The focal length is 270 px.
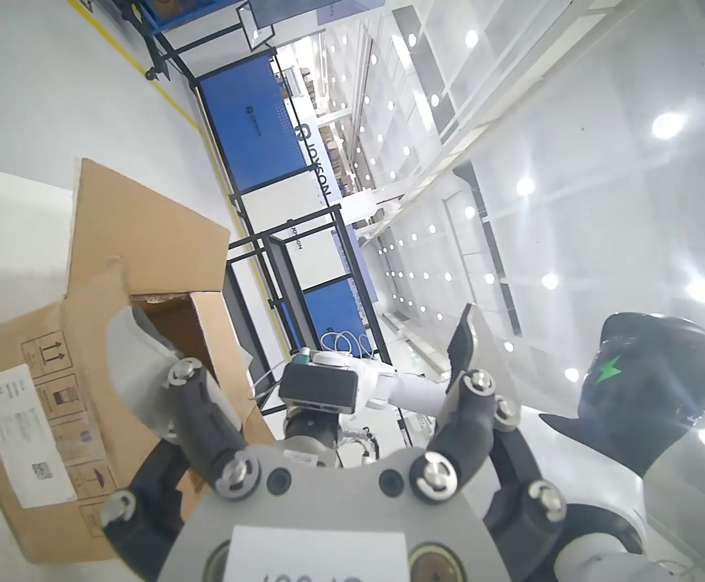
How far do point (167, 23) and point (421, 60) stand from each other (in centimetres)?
405.1

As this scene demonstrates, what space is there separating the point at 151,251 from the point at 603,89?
210.47 inches

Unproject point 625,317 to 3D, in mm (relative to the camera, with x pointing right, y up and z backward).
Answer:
(526, -38, -444)

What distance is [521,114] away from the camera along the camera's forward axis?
12.877ft

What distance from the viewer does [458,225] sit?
5.451m

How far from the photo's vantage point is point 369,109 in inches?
212.66

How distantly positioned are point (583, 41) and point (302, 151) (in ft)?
13.636

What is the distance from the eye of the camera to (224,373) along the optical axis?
1.366ft

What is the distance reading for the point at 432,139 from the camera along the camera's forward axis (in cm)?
501.0

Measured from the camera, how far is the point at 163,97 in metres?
2.216

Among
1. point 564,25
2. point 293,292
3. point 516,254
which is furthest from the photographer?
point 516,254

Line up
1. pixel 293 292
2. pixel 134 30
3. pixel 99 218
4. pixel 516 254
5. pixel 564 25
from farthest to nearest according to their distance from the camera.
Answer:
pixel 516 254
pixel 564 25
pixel 134 30
pixel 293 292
pixel 99 218

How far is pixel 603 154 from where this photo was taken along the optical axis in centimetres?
328.5

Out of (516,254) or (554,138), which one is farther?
(516,254)

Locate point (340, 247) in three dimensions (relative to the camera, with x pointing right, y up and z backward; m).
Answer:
(0.038, 0.603, -3.314)

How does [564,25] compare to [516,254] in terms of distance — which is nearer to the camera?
[564,25]

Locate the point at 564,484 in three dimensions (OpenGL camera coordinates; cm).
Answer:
(31.0, -25.7, -33.0)

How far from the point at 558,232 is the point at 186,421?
5.278 metres

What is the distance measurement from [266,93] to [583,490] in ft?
13.035

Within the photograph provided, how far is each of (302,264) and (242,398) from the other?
293.2 centimetres

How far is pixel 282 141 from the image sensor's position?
312.2cm

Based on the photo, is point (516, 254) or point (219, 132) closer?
point (219, 132)

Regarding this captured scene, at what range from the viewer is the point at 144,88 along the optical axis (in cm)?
191.0
